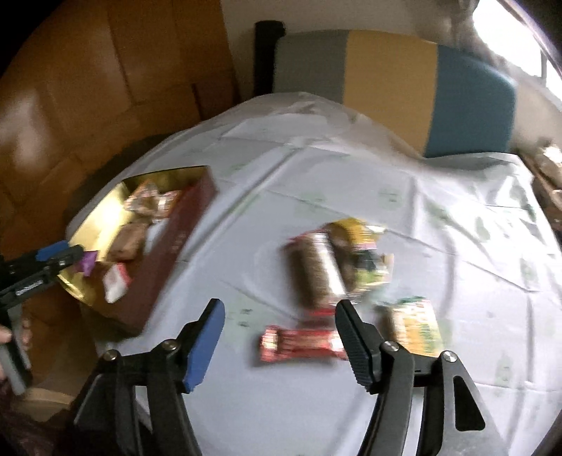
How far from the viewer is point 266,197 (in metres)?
0.329

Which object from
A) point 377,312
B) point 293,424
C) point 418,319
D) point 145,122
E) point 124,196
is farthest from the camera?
point 145,122

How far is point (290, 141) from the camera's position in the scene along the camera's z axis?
0.469m

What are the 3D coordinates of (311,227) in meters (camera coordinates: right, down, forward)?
(0.042, -0.024, 0.285)

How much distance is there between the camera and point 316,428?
5.42 inches

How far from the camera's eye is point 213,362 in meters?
0.185

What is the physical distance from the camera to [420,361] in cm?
6.3

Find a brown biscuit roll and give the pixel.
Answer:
(316, 270)

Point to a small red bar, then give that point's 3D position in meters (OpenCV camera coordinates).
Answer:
[302,344], at (0.021, 0.089, 0.178)

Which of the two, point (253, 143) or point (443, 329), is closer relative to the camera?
point (443, 329)

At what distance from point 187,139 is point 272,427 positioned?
69.6 centimetres

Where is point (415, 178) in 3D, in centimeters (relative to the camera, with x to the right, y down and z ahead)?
(25.5, -12.6, 33.4)

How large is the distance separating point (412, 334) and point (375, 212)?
0.603ft

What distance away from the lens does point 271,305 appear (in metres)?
0.222

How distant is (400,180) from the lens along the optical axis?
13.09 inches

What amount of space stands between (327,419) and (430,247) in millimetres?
245

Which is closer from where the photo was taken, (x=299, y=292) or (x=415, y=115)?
(x=299, y=292)

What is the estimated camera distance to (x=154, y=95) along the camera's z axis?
79.1 centimetres

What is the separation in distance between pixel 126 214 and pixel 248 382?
0.411 metres
